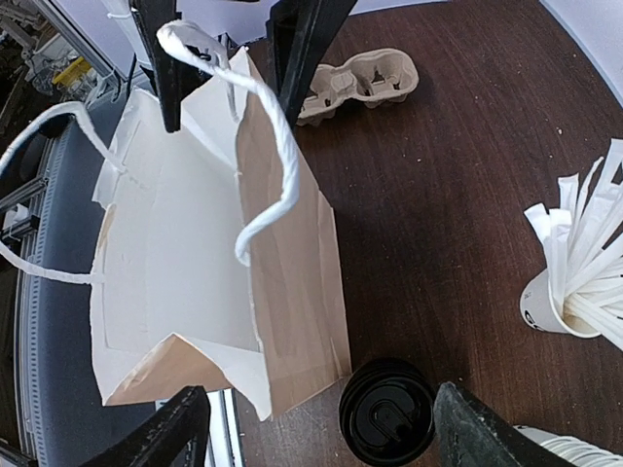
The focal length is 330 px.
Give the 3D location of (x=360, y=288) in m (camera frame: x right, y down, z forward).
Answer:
(0.052, 0.068, 0.386)

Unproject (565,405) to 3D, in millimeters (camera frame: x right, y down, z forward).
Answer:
(297, 208, 278)

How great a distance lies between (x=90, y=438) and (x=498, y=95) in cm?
86.5

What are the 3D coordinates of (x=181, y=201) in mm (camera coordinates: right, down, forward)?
(-97, -21, 224)

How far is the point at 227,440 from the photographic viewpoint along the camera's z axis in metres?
0.354

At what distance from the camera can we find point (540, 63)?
1.422ft

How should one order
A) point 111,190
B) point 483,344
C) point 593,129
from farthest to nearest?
point 593,129, point 483,344, point 111,190

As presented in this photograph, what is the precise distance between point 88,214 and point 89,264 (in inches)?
4.19

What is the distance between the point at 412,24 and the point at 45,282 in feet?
2.899

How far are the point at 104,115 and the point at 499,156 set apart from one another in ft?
2.620

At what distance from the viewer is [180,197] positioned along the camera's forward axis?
0.734 ft

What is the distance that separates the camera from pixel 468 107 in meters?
0.434

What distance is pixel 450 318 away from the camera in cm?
35.0

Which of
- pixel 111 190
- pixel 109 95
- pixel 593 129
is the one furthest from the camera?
pixel 109 95

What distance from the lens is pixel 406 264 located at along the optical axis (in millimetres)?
383

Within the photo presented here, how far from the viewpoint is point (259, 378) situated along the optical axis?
0.140 m

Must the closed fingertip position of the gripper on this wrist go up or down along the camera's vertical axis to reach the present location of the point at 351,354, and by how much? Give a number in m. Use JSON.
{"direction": "down", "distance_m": 0.087}

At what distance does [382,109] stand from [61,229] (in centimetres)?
65.5

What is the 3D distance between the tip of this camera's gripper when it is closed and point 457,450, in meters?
0.044

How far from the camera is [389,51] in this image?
44.4 centimetres

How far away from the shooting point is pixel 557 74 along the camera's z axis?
42.0 cm

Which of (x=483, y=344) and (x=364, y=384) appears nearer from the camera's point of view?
(x=364, y=384)

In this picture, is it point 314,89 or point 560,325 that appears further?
point 314,89

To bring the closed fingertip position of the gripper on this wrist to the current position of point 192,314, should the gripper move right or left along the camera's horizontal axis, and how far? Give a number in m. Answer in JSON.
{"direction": "left", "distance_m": 0.085}

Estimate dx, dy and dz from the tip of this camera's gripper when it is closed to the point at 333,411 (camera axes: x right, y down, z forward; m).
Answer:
(0.018, 0.154, 0.251)

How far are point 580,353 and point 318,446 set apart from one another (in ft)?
1.109

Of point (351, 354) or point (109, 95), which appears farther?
point (109, 95)
